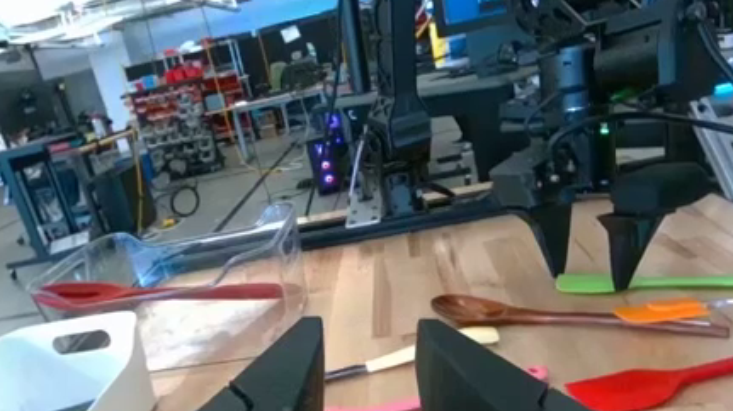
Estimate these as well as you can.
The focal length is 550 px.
<question>Range to the surface at 555,16 in millimeters? Number only.</question>
<answer>430</answer>
<question>How much distance separates the camera from the surface at 136,9 in millimeters? Number only.</question>
<answer>4651</answer>
<question>What is the depth value of the surface at 444,28 in millimeters? Number only.</question>
<answer>1018</answer>
<question>Find how much deeper the surface at 63,63 is than the surface at 551,33 in this image. I need it in millimeters. Number only.</question>
<answer>4000</answer>
<question>When you look at this picture and think about how far things are from the camera, which would you say is nearer, the surface at 65,236 or the surface at 526,180?</question>
<answer>surface at 526,180</answer>
<question>The surface at 551,33 is how far from the surface at 65,236 in millimeters? Number only.</question>
<answer>3793</answer>
<question>Based on this photo, what's the distance between the surface at 444,28 and the surface at 555,16 in millimeters? Number only.</question>
<answer>613</answer>
